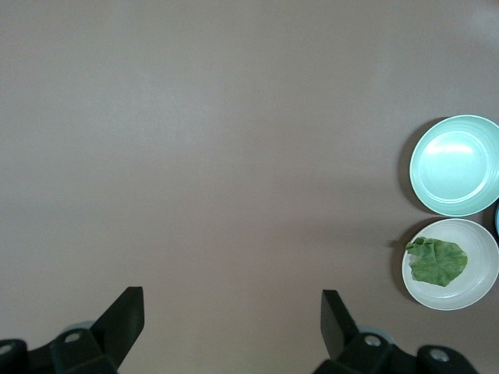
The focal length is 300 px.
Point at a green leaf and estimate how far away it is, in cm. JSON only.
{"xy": [439, 262], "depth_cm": 61.4}
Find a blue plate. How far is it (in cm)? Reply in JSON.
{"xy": [454, 160], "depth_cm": 59.2}
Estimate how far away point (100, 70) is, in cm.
58.5
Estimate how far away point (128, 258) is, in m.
0.64
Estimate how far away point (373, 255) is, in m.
0.63
